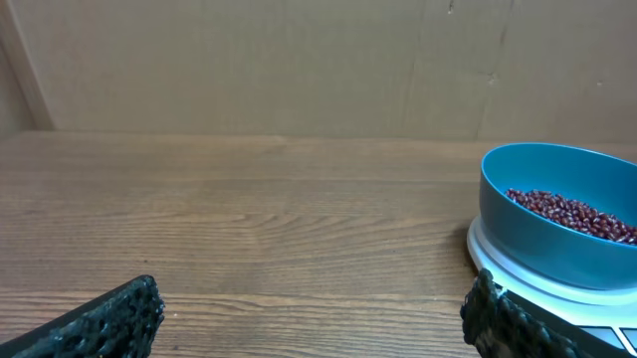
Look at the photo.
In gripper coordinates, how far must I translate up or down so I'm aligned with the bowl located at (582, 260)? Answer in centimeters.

8 down

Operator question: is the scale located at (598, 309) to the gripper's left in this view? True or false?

False

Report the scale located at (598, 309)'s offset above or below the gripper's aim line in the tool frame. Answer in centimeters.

14 down

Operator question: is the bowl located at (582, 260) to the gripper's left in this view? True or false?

False

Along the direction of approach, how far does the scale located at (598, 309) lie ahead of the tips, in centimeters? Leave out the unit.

12

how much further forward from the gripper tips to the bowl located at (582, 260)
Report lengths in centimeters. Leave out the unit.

11

